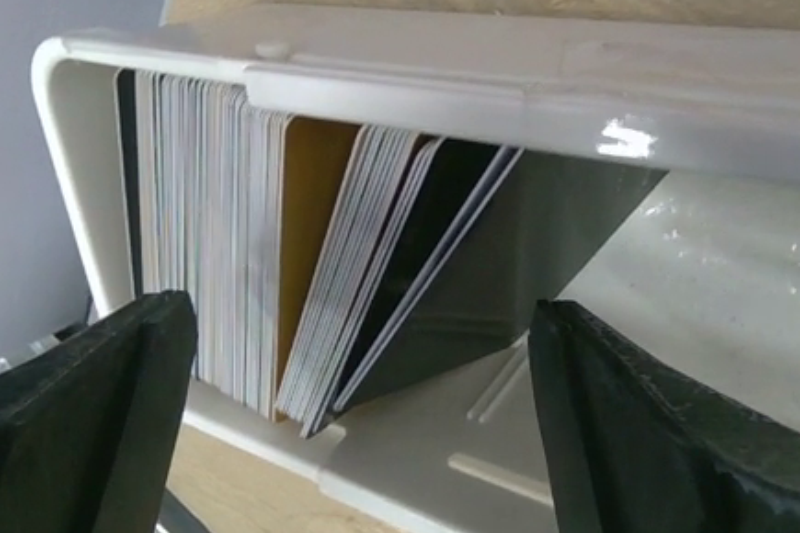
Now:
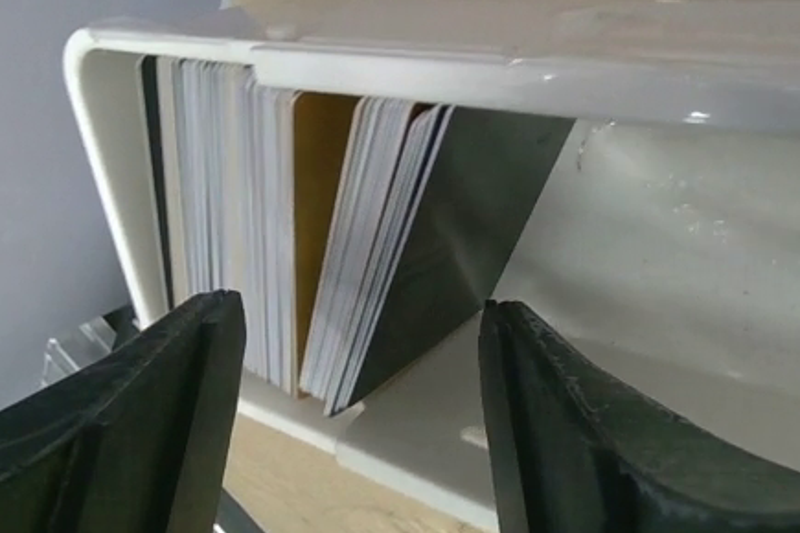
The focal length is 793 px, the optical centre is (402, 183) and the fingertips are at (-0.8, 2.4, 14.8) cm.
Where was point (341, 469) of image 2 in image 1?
[319, 495]
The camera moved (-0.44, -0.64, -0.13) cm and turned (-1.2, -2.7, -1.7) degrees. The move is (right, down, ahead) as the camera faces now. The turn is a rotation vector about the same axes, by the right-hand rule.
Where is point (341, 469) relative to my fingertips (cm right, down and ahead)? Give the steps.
In image 1: (319, 495)
Lens distortion: small
Corrected for the turn = (319, 495) rotated by (1.2, 2.7, 1.7) degrees = (348, 473)
Parallax in x = 348 - 341 = 7 px, too small to triangulate
Estimated depth ≈ 29.9 cm
Right of the camera = (x - centre x) * depth / focal length = (341 - 402) * 29.9 / 793 = -2.3 cm
Down from the camera = (y - centre y) * depth / focal length = (469 - 183) * 29.9 / 793 = 10.8 cm
Offset = (right, down, depth) - fingertips = (-2.3, 10.8, 29.9) - (-0.8, 2.4, 14.8) = (-1.5, 8.4, 15.1) cm
Is that point where the fingertips would close? no
